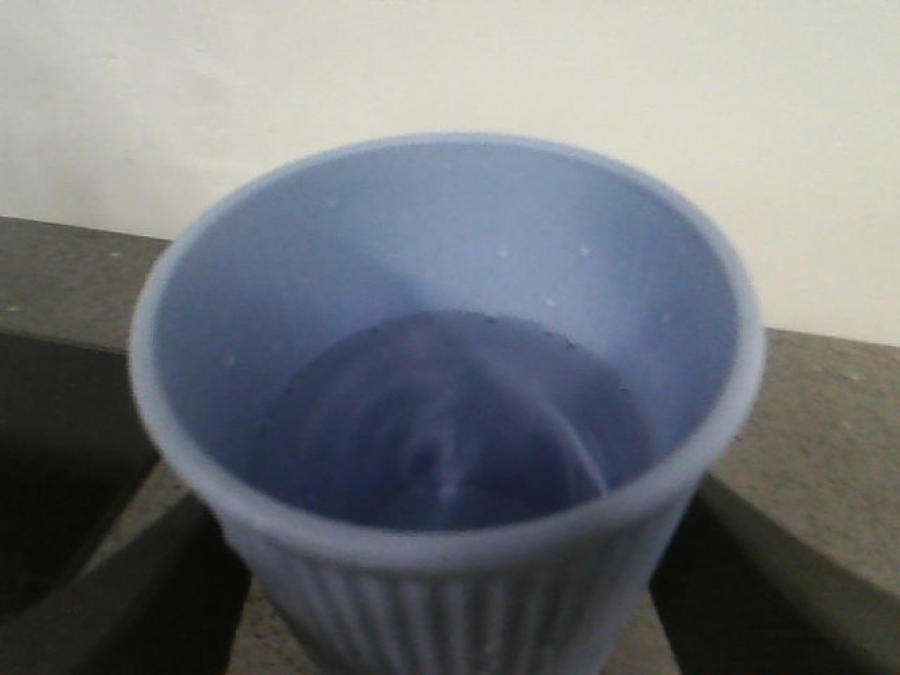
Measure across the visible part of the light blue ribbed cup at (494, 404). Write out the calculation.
Actual size ~ 6.9 cm
Edges: (138, 404), (751, 404)
Apparent size = 751 - 138 = 613 px
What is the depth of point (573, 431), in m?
0.139
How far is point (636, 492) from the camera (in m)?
0.067
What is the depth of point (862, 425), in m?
0.318
